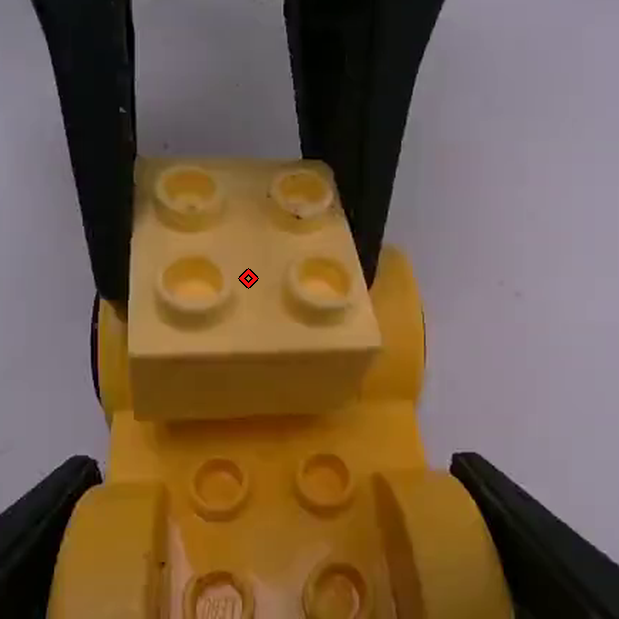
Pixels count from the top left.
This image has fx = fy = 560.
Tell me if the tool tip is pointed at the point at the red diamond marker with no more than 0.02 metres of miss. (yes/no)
no
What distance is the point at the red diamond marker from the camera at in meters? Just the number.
0.078
